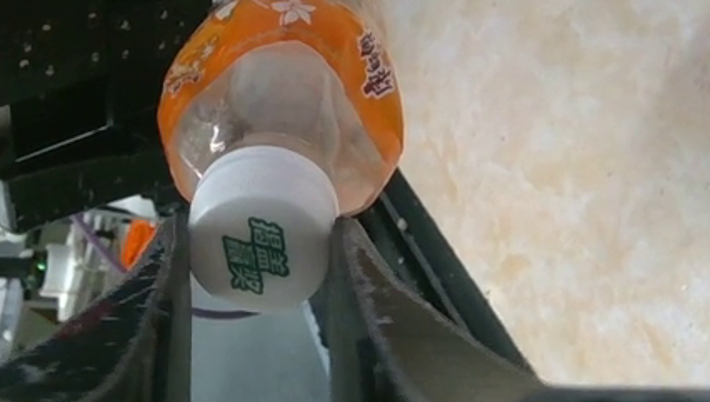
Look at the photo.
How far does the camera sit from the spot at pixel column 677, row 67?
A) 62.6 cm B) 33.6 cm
B
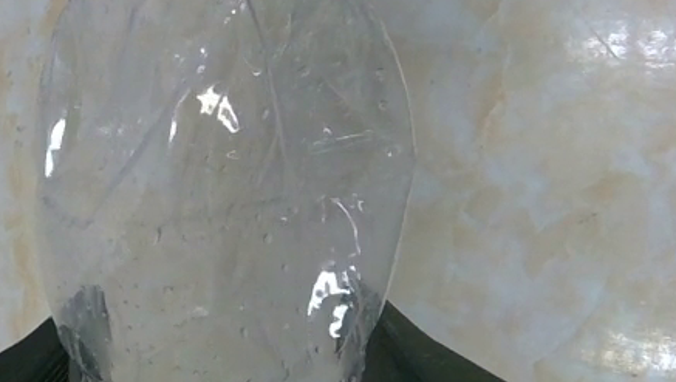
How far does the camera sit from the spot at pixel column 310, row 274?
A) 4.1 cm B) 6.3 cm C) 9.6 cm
C
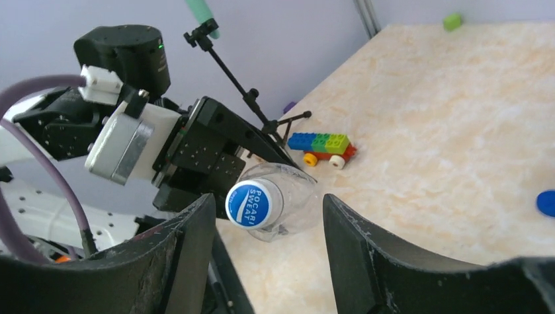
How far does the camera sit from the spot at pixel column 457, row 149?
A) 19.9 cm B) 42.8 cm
B
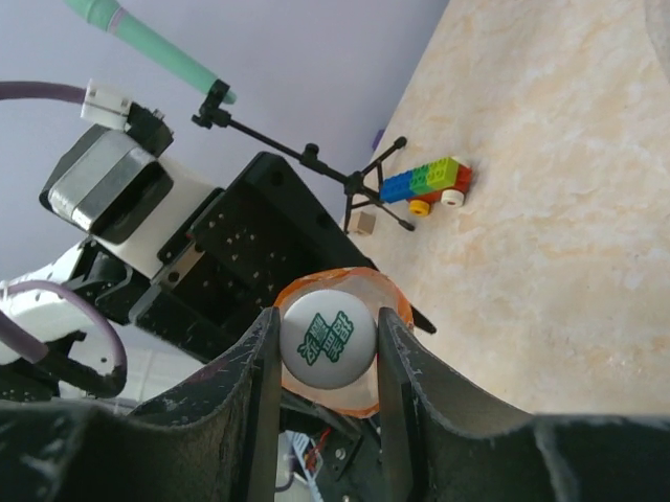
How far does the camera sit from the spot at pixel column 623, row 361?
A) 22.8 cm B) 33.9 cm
B
